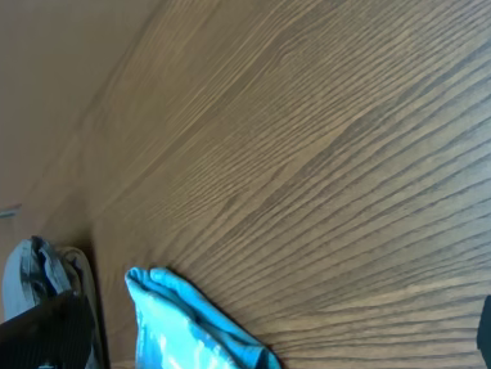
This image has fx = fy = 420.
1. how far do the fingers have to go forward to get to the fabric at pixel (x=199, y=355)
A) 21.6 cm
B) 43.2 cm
A
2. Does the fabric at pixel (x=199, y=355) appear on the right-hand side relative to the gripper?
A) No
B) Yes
A
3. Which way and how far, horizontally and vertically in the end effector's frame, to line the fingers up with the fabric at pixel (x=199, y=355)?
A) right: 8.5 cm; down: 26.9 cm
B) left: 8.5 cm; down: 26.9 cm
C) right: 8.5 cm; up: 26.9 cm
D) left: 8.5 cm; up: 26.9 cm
B
